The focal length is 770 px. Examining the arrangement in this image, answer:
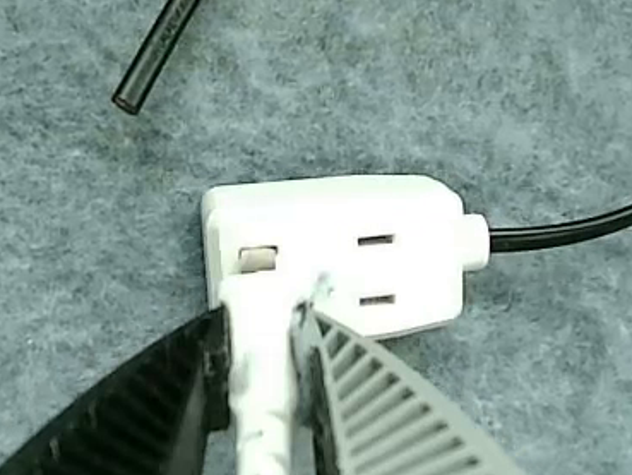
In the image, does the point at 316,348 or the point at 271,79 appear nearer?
the point at 316,348

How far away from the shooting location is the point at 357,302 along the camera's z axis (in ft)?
0.487

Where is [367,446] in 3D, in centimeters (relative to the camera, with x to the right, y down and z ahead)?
(0.7, 2.7, 10.0)

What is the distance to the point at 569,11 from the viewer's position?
0.182 m

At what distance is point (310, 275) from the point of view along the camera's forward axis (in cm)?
14.4

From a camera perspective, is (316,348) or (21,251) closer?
(316,348)

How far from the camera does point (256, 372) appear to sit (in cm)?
12.7

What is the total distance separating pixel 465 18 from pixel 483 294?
6.2 cm

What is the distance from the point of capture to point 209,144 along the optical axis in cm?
16.0

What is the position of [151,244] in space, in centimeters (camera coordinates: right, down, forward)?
(-3.4, 0.1, 15.7)

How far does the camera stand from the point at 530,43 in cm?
18.0

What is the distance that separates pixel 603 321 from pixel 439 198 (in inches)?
2.47

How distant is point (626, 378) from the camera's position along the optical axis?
0.190 meters

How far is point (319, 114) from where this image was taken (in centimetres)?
16.6

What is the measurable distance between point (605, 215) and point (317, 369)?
0.091m

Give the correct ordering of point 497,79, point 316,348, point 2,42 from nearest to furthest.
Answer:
point 316,348 → point 2,42 → point 497,79

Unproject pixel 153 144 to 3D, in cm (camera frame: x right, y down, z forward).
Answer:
(-3.3, -1.9, 15.7)

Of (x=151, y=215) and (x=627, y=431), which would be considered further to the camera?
(x=627, y=431)

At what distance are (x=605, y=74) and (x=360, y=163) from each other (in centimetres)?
6.5

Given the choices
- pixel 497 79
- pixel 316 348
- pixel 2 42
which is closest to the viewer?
pixel 316 348

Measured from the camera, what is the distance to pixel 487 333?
17.9cm

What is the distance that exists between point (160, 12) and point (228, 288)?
0.059m

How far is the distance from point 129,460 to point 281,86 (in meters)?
0.092
